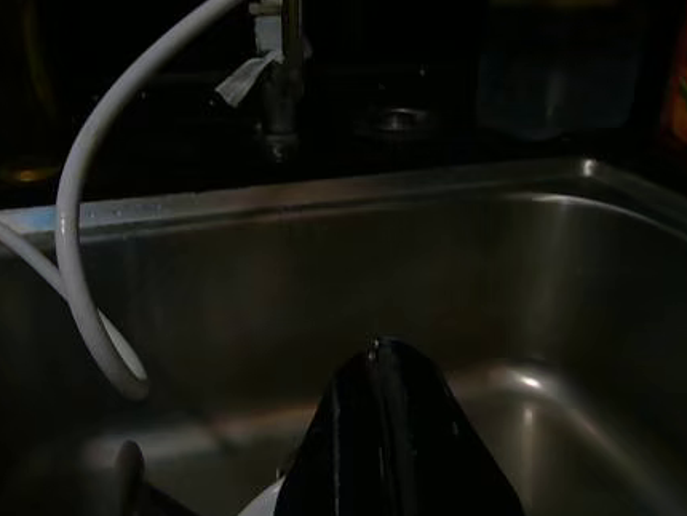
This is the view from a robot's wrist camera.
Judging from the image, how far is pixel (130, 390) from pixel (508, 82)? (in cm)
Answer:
40.5 cm
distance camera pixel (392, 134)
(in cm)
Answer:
54.0 cm
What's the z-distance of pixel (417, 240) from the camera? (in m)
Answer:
0.523 m
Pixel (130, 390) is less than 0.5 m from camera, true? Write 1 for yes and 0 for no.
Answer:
1
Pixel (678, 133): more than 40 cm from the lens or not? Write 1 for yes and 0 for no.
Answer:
1
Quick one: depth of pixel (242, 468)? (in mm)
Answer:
504 mm
